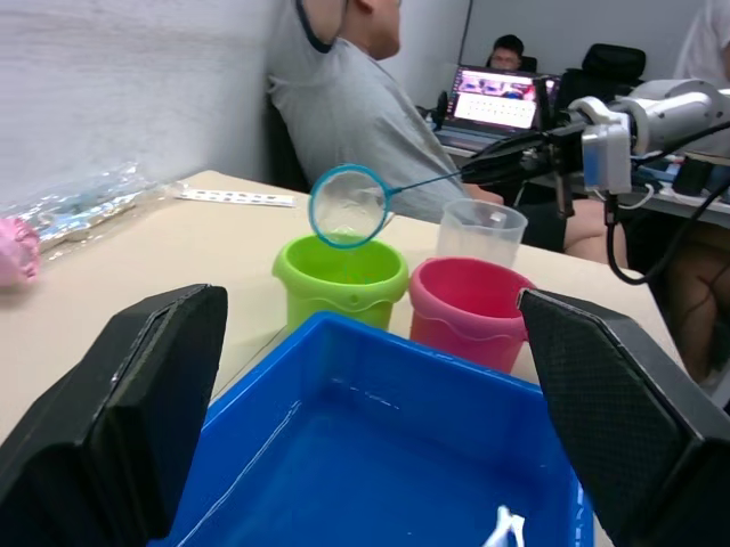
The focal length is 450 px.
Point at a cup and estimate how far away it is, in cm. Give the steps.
Location: (485, 230)
Endpoints: (440, 225), (521, 238)
Span in the image = √((521 - 440)² + (238 - 225)²) = 82 px
True span ≈ 8.1 cm
Depth = focal length × true span / span in the image = 450 × 8.1 / 82 = 44.5 cm
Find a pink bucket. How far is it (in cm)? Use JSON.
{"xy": [468, 316], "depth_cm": 32.4}
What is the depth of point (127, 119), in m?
0.682
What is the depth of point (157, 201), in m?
0.665
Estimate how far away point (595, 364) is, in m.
0.069
